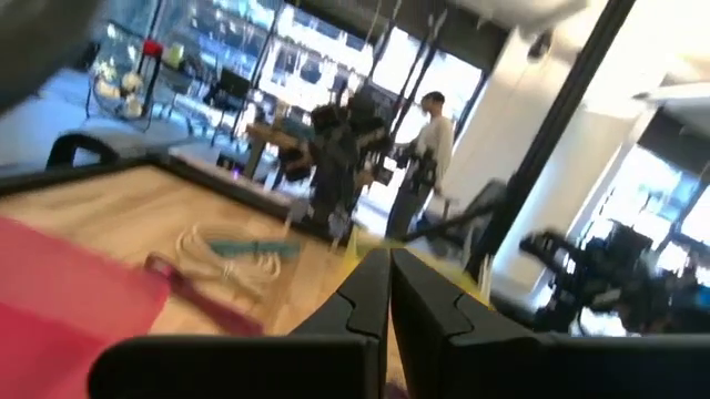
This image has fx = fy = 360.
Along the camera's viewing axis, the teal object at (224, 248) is 54 centimeters out.
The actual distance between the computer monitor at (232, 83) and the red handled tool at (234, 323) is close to 449 centimeters.
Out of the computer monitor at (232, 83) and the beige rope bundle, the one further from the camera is the computer monitor.
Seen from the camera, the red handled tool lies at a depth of 39 centimeters.
